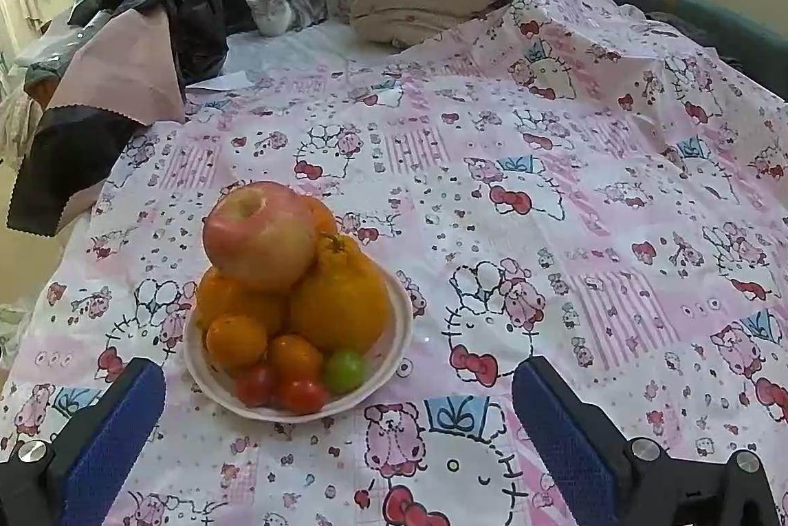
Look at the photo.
<question>To bring the red tomato at (257, 383) to the pink cartoon-print cloth at (566, 178), should the robot move it toward the left or the right side of the image?</question>
<answer>right</answer>
<question>in the frame, does the pink cartoon-print cloth at (566, 178) sit left or right of the apple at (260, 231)?</question>
<answer>right</answer>
<question>is the apple more than 7 inches across
Reply YES or NO.</question>
<answer>NO.</answer>
<question>Which way across the photo must the white shallow plate at (387, 352) be dragged so that it reaches the red tomato at (257, 383)? Answer right or left.</question>
<answer>left</answer>
<question>Down or up in the picture: which way must the apple go to end up at the white shallow plate at (387, 352)?</question>
<answer>down</answer>
